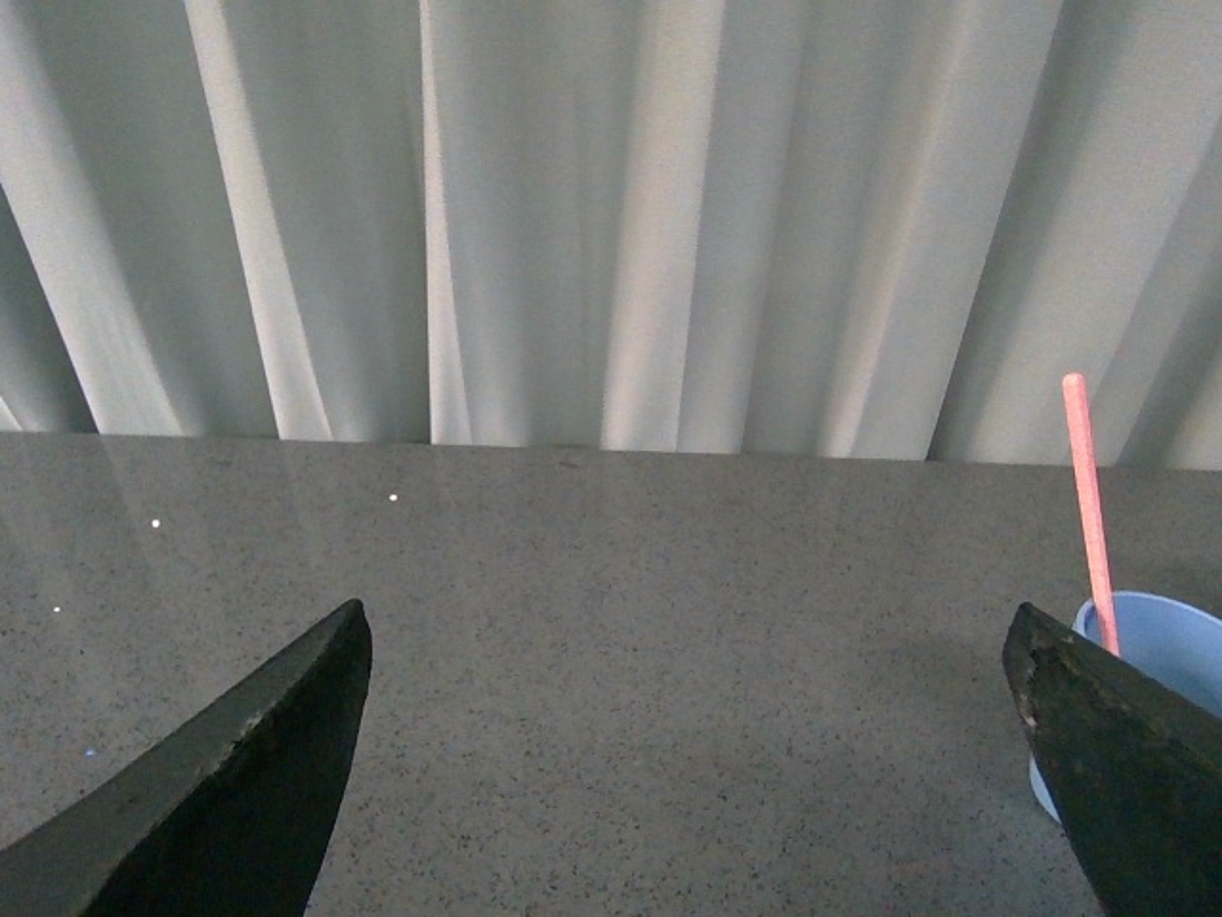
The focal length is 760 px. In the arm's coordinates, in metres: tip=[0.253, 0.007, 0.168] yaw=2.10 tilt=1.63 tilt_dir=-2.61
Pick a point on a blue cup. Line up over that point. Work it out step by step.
Blue cup: at (1169, 639)
Going straight down, the gripper lands: below the picture
Gap right in the picture ≈ 0.259 m
Gap up in the picture ≈ 0.199 m
Picture right, in the arm's axes = (cos(yaw), sin(yaw)) = (cos(2.10), sin(2.10)) = (-0.505, 0.863)
Picture up, in the arm's axes = (-sin(yaw), cos(yaw)) = (-0.863, -0.505)
Move = gap right × picture right + gap up × picture up = 0.259 × (-0.505, 0.863) + 0.199 × (-0.863, -0.505) = (-0.303, 0.123) m
New position = tip + move = (0.253, 0.007) + (-0.303, 0.123) = (-0.050, 0.130) m
Distance to move = √((-0.303)² + 0.123²) = 0.327 m
Lined up before the move (within 0.02 m)? 0.327 ≥ 0.02, so no
